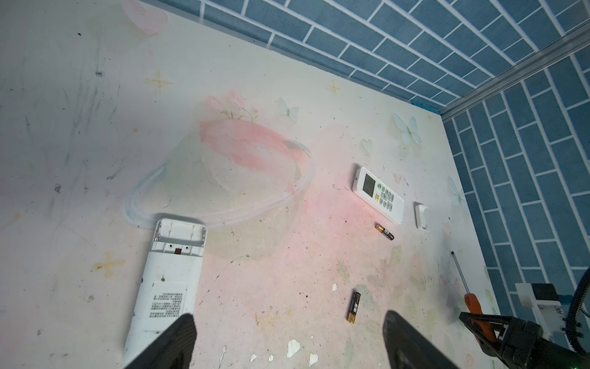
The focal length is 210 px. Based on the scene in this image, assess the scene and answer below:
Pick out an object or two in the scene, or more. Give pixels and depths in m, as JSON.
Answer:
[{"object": "small white battery cover", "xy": [420, 217], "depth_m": 0.472}, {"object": "screwdriver", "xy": [472, 303], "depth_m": 0.420}]

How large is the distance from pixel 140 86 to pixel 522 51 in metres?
0.826

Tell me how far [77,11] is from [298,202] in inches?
13.99

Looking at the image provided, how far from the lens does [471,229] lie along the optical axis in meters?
0.586

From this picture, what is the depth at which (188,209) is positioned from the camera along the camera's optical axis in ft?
0.836

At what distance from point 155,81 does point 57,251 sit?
21.1 centimetres

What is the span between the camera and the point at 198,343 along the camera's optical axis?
0.229m

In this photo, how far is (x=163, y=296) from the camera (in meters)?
0.210

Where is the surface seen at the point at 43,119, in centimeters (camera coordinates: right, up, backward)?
(-24.9, 8.0, -21.2)

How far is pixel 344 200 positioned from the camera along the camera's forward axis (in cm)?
38.0

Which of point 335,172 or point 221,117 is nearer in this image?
point 221,117

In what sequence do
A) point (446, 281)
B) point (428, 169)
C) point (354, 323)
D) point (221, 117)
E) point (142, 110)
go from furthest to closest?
point (428, 169) > point (446, 281) > point (354, 323) > point (221, 117) > point (142, 110)

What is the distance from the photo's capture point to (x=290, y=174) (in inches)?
13.32

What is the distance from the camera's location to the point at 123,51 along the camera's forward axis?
0.264 metres

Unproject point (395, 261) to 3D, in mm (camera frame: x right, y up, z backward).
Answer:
(213, -109, -405)

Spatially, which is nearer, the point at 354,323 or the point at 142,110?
the point at 142,110

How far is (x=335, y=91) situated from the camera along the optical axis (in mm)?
445

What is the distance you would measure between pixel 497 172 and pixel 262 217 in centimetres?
72.7
